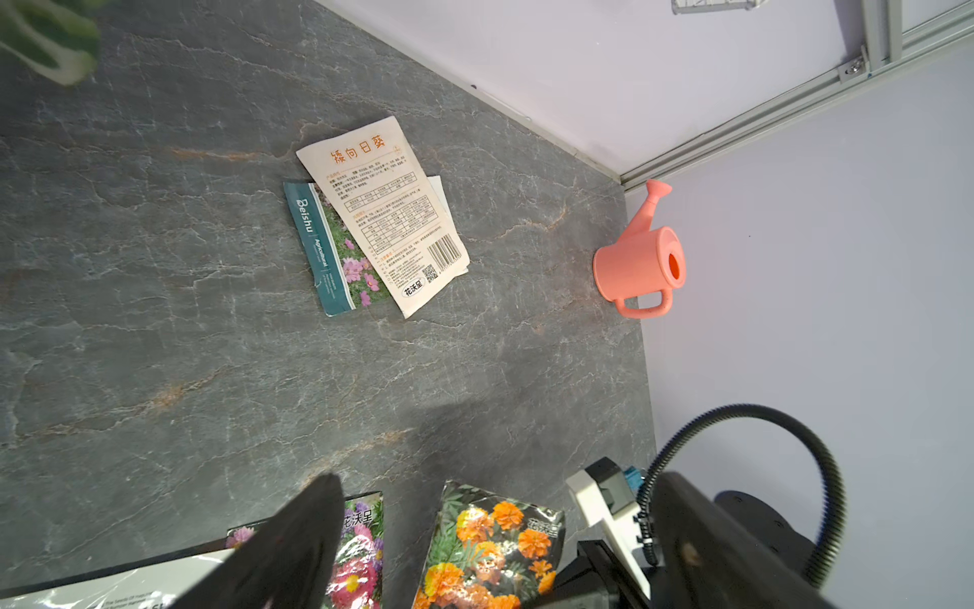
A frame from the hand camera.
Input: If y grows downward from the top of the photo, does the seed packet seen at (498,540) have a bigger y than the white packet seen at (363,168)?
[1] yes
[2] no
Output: [1] yes
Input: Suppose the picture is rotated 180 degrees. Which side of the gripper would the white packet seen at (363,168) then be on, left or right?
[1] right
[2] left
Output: [1] right
